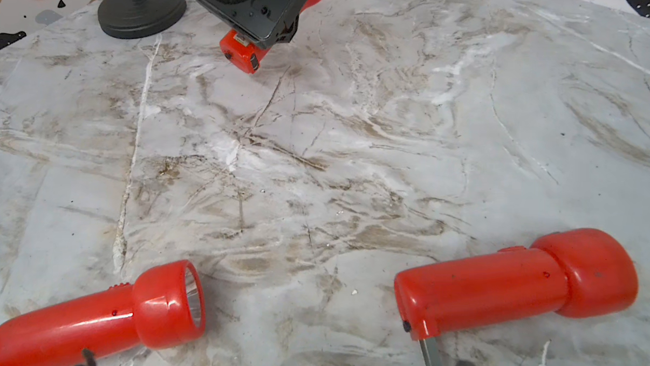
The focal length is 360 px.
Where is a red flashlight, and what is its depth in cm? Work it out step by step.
Location: (572, 275)
Endpoints: (404, 327), (626, 252)
Span in pixels = √((626 − 404)² + (327 − 252)²) = 234 px
True span ≈ 12.5 cm
Distance from the camera = focal length × true span ÷ span in pixels = 360 × 12.5 ÷ 234 = 19.2 cm
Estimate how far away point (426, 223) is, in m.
0.268
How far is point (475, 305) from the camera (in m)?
0.201
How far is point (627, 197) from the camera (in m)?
0.266
